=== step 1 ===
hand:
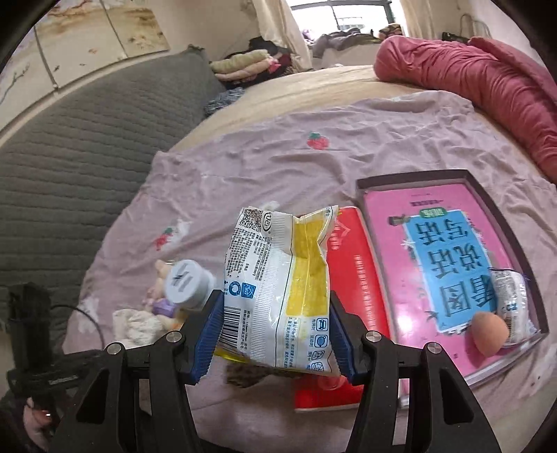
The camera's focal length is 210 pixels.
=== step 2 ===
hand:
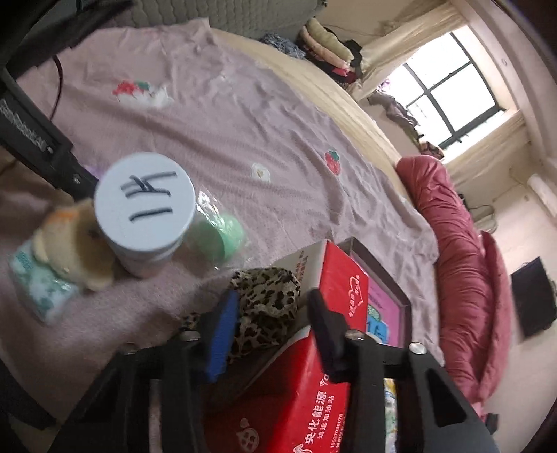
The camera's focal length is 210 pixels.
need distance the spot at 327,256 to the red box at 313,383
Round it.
9 centimetres

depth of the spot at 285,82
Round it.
48 centimetres

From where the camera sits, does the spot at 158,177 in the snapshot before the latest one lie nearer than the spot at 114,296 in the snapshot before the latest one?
no

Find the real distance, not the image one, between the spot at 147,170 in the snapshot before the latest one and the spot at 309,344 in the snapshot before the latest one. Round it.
95 centimetres

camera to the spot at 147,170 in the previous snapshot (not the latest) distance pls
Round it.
77 centimetres

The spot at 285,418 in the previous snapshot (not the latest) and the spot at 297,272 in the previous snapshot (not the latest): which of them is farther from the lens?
the spot at 285,418 in the previous snapshot (not the latest)

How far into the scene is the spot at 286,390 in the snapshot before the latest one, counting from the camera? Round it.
18 centimetres

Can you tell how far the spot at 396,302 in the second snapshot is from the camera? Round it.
36 centimetres

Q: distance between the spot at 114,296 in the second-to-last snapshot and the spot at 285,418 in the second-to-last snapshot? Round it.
41 centimetres

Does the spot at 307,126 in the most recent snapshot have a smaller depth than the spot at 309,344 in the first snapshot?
no

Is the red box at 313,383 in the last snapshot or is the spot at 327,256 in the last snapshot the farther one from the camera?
the spot at 327,256 in the last snapshot

